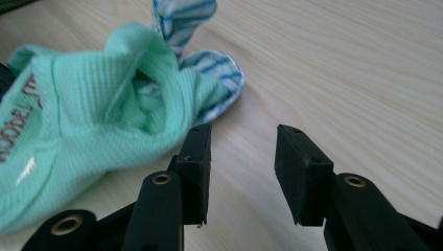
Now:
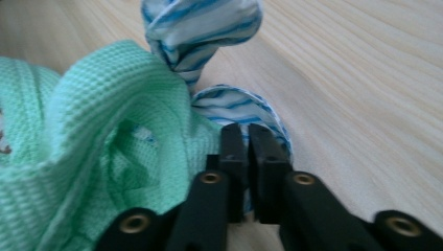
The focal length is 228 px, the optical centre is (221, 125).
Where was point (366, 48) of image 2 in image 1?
[280, 38]
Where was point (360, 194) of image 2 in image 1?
[281, 114]
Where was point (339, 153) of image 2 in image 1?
[267, 95]
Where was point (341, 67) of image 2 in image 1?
[266, 49]
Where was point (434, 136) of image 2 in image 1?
[319, 81]
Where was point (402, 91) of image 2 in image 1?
[302, 60]
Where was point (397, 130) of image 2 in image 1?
[300, 80]
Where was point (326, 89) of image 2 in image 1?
[258, 61]
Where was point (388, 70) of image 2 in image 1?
[293, 49]
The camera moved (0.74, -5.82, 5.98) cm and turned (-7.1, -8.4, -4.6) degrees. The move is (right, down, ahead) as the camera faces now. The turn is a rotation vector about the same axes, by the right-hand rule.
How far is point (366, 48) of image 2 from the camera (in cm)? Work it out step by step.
Match in image 1: (280, 38)
Lens distortion: small
Without the rotation = (280, 38) rotated by (7.1, 8.4, 4.6) degrees = (331, 5)
Shift in y = 5 - 48 = -43 px
Pixels from centre = 5 - 125 = -120 px
Depth = (focal length * move down - pixels from centre * move ahead) / shift = (228 * (-5.82) - (-120) * 5.98) / (-43) = (-1326.96 - (-717.6)) / (-43) = -609.36 / (-43) = 14.2 cm
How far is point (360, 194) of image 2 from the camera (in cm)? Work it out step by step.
Match in image 1: (281, 114)
Lens distortion: small
Without the rotation = (281, 114) rotated by (7.1, 8.4, 4.6) degrees = (321, 91)
Shift in y = 91 - 194 = -103 px
Pixels from centre = 91 - 125 = -34 px
Depth = (focal length * move down - pixels from centre * move ahead) / shift = (228 * (-5.82) - (-34) * 5.98) / (-103) = (-1326.96 - (-203.32)) / (-103) = -1123.64 / (-103) = 10.9 cm
